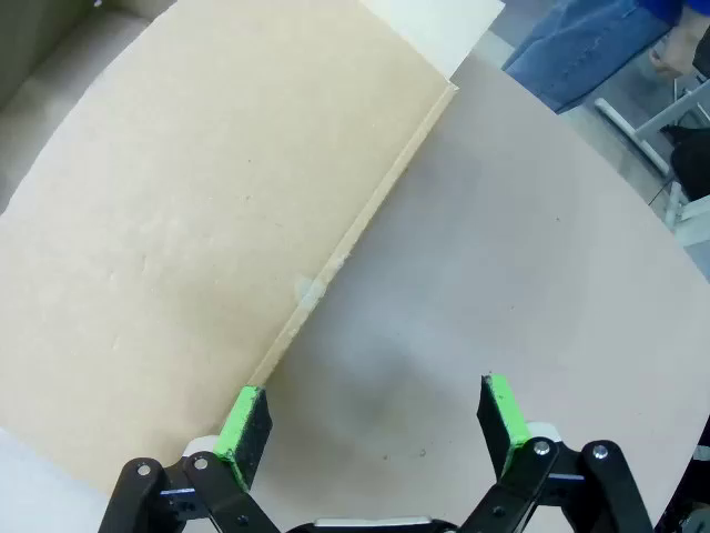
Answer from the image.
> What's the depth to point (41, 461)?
about 21.5 cm
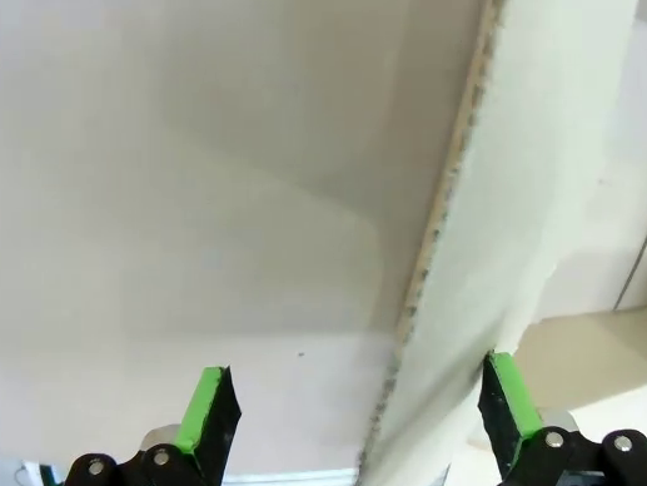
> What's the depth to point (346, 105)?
about 23.2 cm
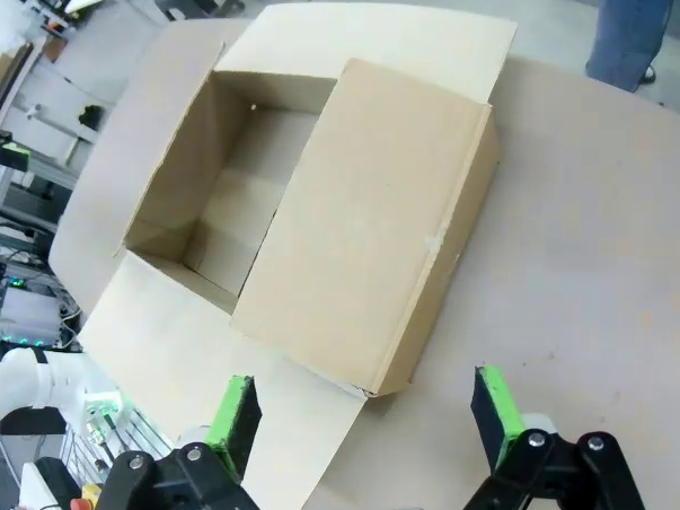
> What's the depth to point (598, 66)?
about 89.9 cm
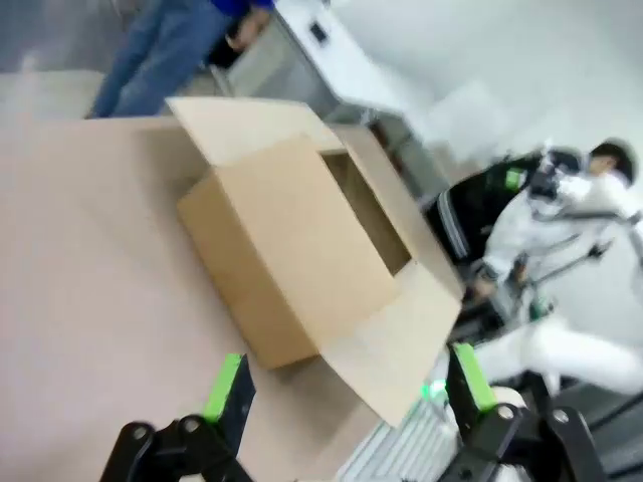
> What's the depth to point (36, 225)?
about 31.6 cm
